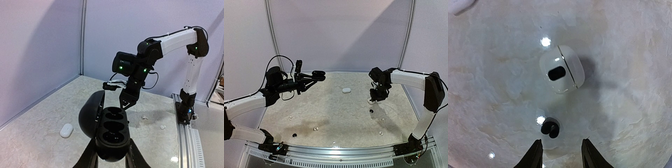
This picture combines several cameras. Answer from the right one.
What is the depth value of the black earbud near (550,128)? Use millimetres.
158 millimetres
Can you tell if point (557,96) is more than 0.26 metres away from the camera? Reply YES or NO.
NO
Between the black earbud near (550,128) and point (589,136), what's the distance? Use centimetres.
6.3 centimetres
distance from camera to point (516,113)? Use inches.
6.4 inches
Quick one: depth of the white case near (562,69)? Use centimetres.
12.4 centimetres
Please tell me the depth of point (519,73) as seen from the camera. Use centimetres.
15.0 centimetres
